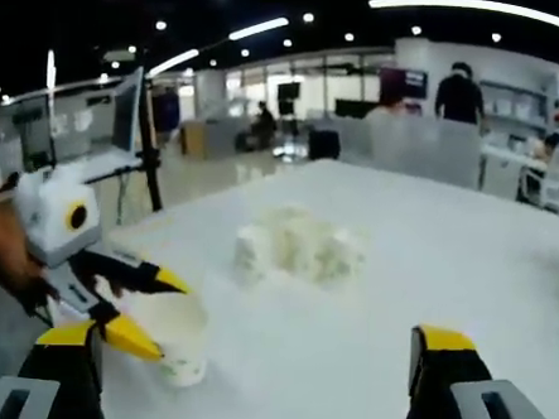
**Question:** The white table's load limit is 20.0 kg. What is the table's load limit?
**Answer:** 20.0 kg

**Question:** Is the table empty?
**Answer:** No, there are things on it.

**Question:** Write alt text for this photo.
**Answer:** Yellow-tipped grippers over a white table in an open office.

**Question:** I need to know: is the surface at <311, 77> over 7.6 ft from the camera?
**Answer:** Yes

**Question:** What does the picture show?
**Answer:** A wide-angle view across a white table in a bright office, with a hand-held gripper with yellow-tipped jaws at the left near a pale cup, a cluster of pale objects in the middle, and people in the background.

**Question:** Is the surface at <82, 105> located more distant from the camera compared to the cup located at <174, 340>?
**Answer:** Yes

